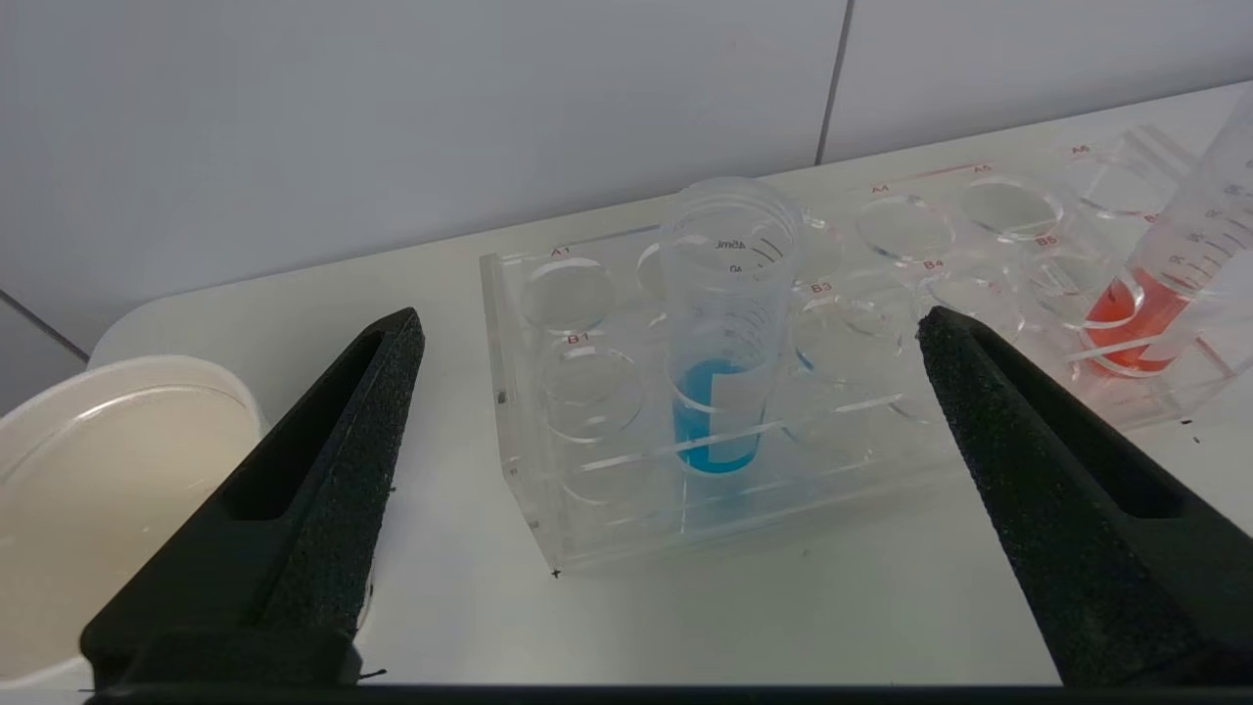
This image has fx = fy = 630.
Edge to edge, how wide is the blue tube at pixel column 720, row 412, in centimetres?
3.0 centimetres.
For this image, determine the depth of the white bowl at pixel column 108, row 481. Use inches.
7.1 inches.
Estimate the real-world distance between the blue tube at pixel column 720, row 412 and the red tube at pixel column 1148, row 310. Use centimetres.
14.0 centimetres.
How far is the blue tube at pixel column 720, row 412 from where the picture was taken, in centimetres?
17.2 centimetres.
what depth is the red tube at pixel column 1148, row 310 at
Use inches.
7.6 inches.
